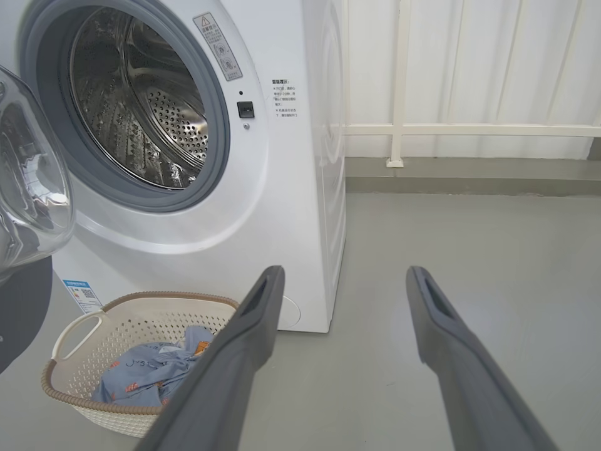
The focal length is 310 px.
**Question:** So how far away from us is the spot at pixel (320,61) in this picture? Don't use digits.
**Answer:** Forty-four centimetres.

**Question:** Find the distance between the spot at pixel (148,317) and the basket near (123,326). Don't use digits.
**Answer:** Four centimetres.

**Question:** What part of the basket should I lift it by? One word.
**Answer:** Handles

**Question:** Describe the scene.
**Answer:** A white front-loading washing machine stands with its round door open on a smooth grey floor. In front of it is a cream basket with a brown rim, holding a blue-grey patterned cloth. Two grey gripper fingers reach in from the bottom, and a white railing runs along the back.

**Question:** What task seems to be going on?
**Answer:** The robot seems to be doing laundry, moving clothes between the basket and the washing machine.

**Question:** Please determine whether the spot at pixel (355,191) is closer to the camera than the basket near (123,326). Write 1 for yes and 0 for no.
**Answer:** 0

